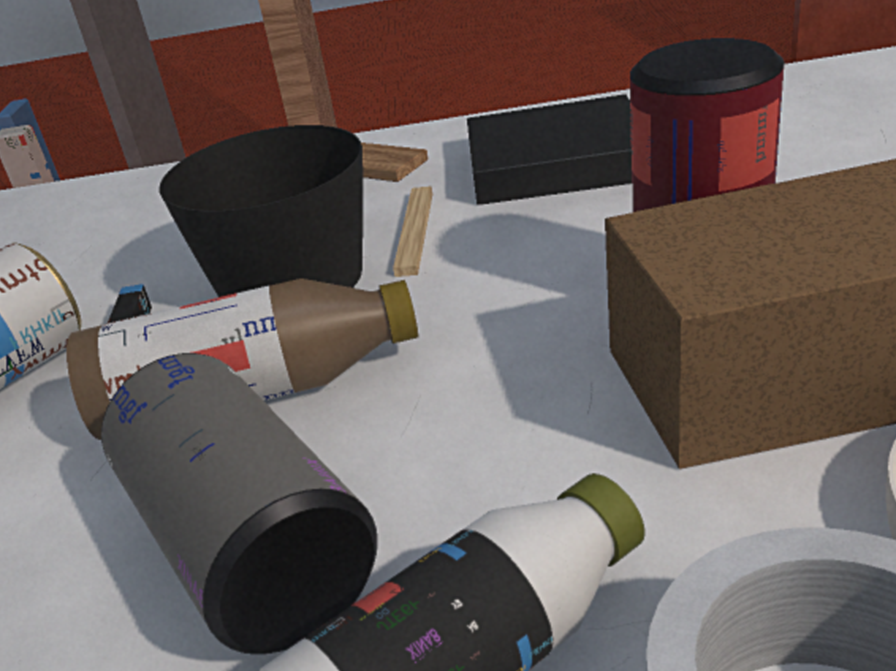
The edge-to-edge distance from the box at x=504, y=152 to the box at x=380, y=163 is 3.2 cm.
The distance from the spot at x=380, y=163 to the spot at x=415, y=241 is 12.8 cm.
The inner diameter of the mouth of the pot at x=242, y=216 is 11.5 cm.
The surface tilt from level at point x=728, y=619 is 90 deg.
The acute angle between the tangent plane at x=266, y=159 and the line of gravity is 10 deg.
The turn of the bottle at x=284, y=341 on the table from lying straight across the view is 13 deg.
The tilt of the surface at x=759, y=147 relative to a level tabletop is 90 deg.
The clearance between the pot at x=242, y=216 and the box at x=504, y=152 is 8.6 cm.
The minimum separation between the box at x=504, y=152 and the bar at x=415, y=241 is 2.9 cm.
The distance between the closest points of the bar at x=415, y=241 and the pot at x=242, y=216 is 2.0 cm.
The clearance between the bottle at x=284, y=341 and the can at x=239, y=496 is 1.5 cm.
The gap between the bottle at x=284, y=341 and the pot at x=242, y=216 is 3.2 cm.
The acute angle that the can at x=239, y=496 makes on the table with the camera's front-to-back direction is 31 deg.
